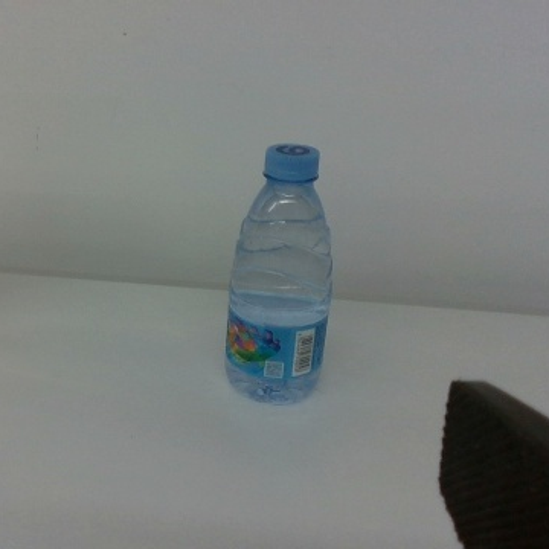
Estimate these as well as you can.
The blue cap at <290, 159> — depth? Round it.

about 42 cm

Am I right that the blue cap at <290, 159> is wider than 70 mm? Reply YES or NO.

NO

